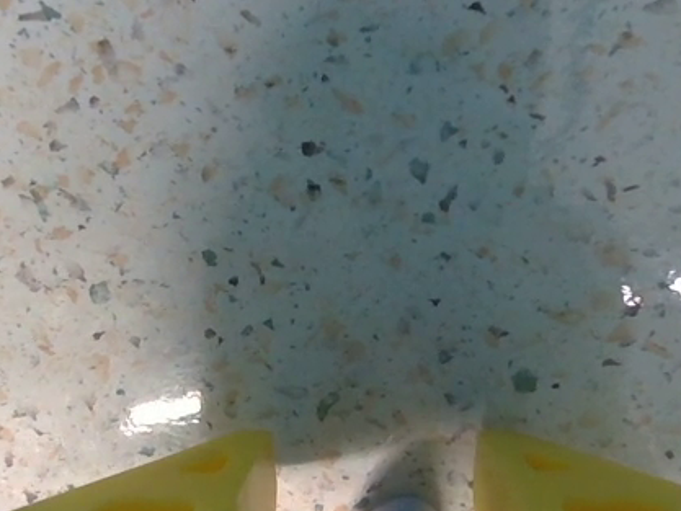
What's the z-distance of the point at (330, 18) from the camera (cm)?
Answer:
7.6 cm
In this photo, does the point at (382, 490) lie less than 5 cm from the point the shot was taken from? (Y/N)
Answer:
N
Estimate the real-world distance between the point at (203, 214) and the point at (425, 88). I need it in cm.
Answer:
3.4 cm
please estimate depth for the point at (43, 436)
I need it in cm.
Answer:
10.4 cm
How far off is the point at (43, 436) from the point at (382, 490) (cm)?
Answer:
5.4 cm
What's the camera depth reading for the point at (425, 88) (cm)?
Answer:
7.7 cm
